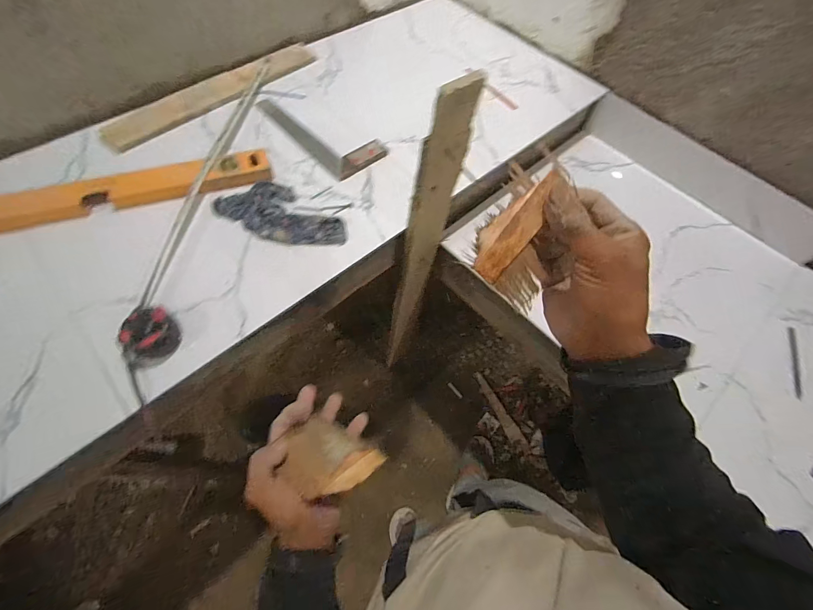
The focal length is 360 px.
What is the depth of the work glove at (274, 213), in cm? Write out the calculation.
Endpoints: (212, 204), (347, 236)
True size: about 24.8 cm
Size in the image = sqrt((347 - 212)^2 + (236 - 204)^2) = 139 px
Depth = focal length * true size / size in the image = 360 * 24.8 / 139 = 64.2 cm
